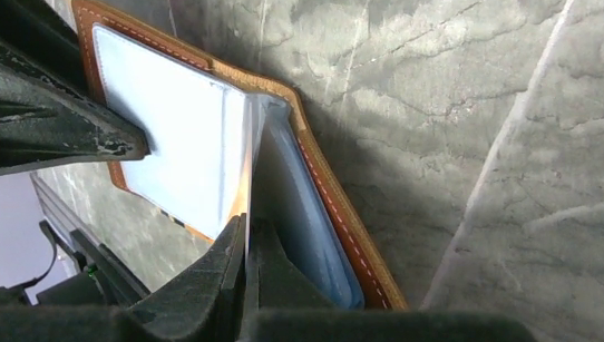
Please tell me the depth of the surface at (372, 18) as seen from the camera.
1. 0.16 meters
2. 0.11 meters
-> 2. 0.11 meters
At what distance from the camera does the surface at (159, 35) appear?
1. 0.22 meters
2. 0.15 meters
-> 2. 0.15 meters
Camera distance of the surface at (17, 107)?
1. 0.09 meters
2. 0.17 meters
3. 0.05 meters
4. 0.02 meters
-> 2. 0.17 meters
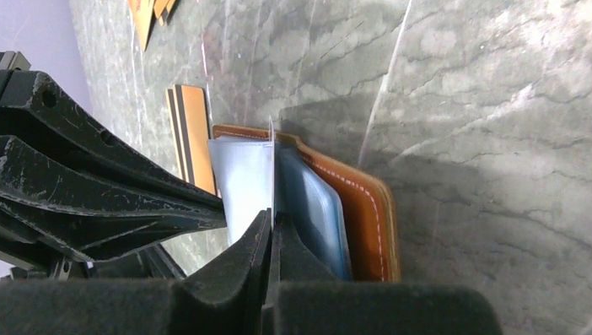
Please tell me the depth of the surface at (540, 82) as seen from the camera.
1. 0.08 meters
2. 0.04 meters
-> 1. 0.08 meters
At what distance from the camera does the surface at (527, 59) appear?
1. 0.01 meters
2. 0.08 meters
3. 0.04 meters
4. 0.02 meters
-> 2. 0.08 meters
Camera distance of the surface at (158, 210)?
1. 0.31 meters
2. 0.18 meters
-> 2. 0.18 meters
